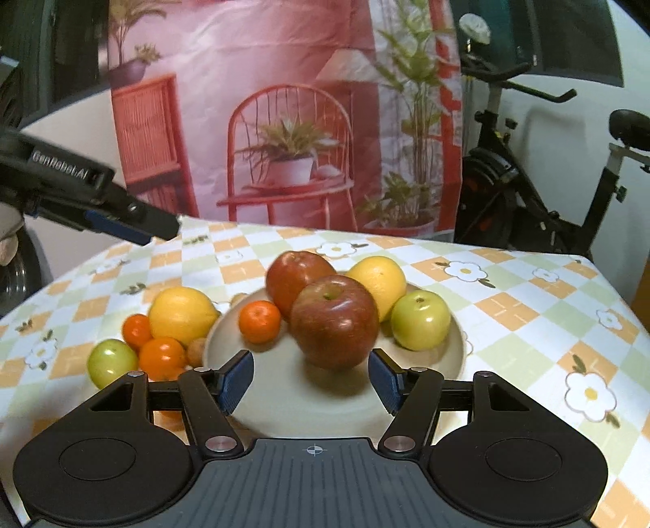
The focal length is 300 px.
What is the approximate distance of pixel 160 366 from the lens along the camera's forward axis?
7.95 inches

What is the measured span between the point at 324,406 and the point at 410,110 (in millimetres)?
1073

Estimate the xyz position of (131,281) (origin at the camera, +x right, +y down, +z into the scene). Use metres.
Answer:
(-0.260, -0.004, 0.386)

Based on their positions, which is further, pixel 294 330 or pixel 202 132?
pixel 202 132

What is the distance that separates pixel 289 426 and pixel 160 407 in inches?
4.34

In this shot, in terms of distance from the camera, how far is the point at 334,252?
415 mm

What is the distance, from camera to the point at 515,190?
94.5 centimetres

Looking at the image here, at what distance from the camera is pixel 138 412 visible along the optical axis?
0.062 metres

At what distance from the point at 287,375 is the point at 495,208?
1.196 metres

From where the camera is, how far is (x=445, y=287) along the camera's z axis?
312 millimetres

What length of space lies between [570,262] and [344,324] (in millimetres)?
419

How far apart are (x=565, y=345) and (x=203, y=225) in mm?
618

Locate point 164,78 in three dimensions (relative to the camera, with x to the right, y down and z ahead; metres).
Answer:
(-0.421, -0.590, 0.647)

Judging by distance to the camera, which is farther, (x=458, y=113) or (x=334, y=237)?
(x=458, y=113)

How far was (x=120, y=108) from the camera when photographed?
641 millimetres

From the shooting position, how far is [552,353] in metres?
0.196

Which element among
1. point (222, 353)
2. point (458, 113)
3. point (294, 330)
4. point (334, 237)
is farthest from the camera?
point (458, 113)

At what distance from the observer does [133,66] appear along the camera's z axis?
0.593 metres

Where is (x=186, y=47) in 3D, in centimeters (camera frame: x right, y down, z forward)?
(-36.0, -68.3, 62.0)

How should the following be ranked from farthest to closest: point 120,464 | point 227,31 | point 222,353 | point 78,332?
point 227,31, point 78,332, point 222,353, point 120,464

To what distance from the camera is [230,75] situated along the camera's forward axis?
0.709m

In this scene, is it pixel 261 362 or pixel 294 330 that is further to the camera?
pixel 261 362
